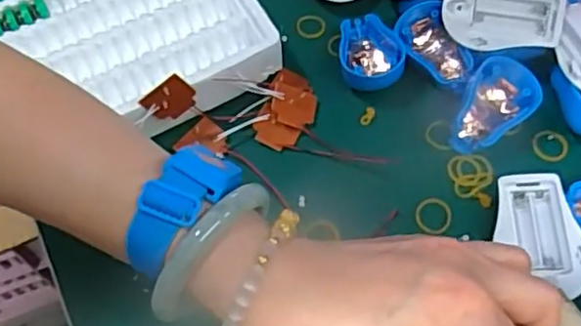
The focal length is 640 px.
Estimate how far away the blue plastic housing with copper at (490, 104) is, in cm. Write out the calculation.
Endpoints: (528, 68), (451, 146)
Real size ≈ 7.5 cm
Apparent size = √((528 - 451)² + (146 - 68)²) = 110 px
Distance from the camera = focal length · real size / apparent size = 640 · 7.5 / 110 = 43.6 cm
